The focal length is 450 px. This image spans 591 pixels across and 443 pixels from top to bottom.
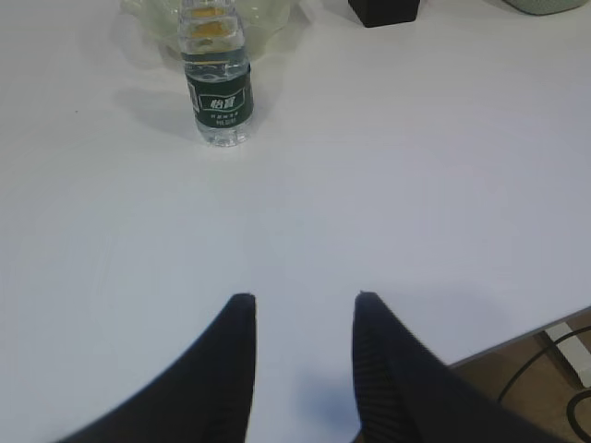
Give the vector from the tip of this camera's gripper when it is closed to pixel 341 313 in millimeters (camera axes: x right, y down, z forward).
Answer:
(33, 51, 230)

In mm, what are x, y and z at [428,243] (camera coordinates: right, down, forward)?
(114, 32, 391)

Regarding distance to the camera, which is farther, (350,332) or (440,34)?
(440,34)

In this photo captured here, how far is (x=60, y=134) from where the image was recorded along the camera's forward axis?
47.3cm

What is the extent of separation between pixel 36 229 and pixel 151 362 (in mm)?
169

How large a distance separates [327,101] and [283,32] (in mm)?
148

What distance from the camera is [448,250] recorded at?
387mm

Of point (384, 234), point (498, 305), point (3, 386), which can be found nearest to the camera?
point (3, 386)

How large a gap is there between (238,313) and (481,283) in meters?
0.312

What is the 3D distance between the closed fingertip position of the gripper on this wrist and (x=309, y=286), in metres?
0.246

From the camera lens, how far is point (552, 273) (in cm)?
37.4

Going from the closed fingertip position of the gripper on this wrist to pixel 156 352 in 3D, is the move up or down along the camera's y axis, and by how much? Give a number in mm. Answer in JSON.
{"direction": "down", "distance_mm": 74}

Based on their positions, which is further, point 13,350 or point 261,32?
point 261,32

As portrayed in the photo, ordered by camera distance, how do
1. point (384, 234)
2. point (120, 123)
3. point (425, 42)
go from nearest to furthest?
point (384, 234), point (120, 123), point (425, 42)

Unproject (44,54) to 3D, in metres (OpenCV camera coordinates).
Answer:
(-0.306, -0.185, 0.559)

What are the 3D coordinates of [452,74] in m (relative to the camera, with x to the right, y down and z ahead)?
(0.185, -0.157, 0.542)

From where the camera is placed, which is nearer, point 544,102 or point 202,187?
point 202,187

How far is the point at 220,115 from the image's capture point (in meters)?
0.432

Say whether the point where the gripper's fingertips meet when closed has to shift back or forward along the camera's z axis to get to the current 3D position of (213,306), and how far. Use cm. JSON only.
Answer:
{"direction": "forward", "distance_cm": 23.2}

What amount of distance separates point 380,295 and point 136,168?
0.261m

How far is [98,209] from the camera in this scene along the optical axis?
0.412 meters

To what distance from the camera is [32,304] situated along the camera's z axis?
1.161 ft

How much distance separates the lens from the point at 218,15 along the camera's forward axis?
0.372m

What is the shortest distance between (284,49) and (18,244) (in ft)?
1.211

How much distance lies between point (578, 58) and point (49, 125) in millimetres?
620

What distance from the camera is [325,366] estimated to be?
325 mm

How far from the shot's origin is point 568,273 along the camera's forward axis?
0.374 m
